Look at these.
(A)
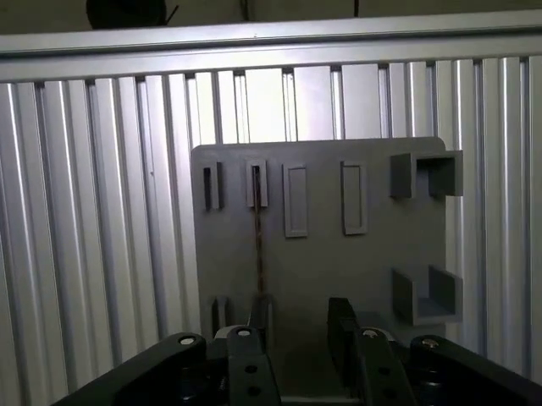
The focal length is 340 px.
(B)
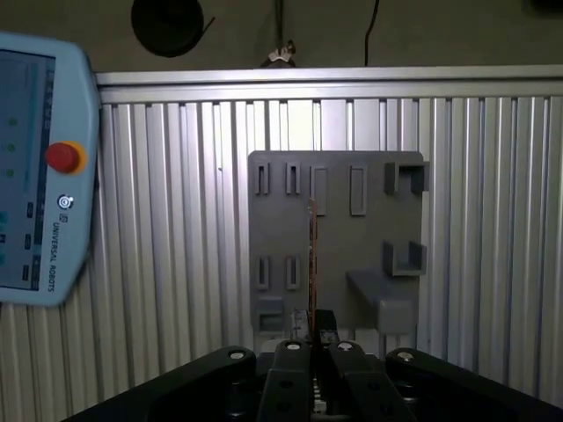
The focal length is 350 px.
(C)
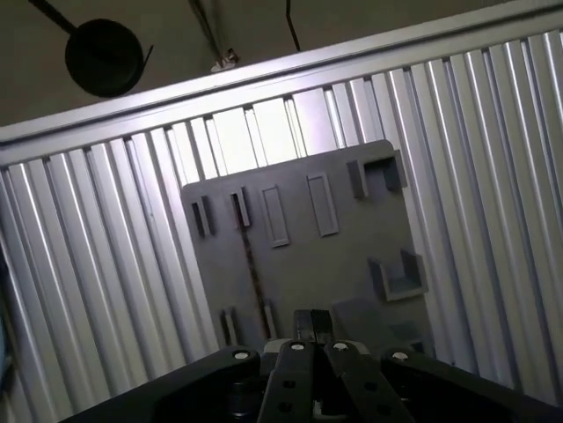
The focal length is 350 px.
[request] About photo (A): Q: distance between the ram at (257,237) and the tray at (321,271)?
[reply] 2.3 inches
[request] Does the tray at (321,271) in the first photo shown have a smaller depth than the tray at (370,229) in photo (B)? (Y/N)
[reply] Y
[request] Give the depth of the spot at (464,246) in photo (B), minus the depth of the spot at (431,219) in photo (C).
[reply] 3.3 inches
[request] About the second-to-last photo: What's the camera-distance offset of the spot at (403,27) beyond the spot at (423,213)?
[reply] 30.4 inches
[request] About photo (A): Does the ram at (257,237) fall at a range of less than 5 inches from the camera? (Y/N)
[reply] N
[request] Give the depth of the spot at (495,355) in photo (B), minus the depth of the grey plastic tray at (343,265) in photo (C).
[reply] 4.1 inches
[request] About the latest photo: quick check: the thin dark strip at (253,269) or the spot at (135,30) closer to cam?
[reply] the thin dark strip at (253,269)
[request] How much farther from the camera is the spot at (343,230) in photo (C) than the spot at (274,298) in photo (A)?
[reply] 2.2 inches
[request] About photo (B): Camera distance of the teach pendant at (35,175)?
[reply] 15.0 inches
